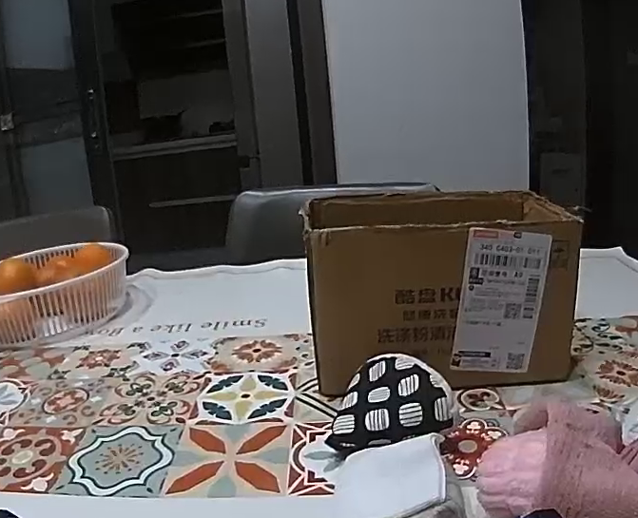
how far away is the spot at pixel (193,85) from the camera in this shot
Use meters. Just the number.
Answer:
3.662
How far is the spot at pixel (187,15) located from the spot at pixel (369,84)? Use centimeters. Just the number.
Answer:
234.4
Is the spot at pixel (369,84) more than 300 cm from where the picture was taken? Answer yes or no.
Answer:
No
